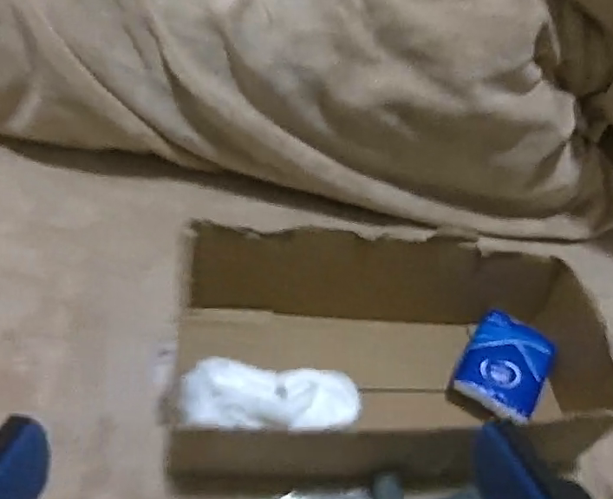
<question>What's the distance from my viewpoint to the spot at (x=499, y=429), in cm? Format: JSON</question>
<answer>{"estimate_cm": 10.6}</answer>
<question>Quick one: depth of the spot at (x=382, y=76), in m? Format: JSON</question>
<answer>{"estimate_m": 0.389}</answer>
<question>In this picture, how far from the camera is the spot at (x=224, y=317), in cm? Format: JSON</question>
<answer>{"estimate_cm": 31.9}</answer>
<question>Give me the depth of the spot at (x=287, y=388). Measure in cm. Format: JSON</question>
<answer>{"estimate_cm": 25.8}</answer>
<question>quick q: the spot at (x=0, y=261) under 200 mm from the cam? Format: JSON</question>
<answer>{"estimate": false}</answer>
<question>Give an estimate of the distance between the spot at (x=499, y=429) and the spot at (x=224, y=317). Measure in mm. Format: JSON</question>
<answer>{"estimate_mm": 232}</answer>
